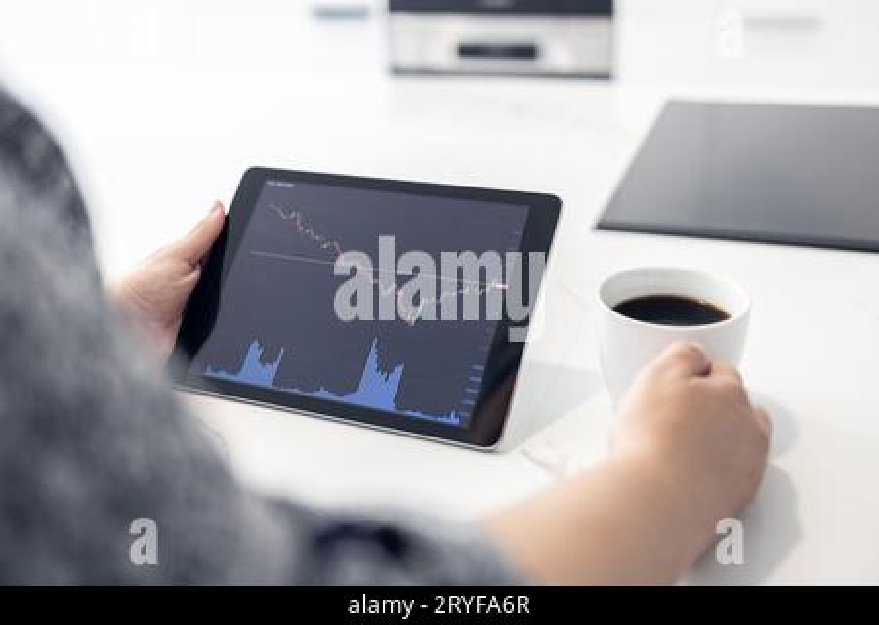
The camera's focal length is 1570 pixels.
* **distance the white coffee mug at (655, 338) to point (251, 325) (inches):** 10.2
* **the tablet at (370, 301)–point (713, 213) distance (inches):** 13.3
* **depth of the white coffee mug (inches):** 36.4
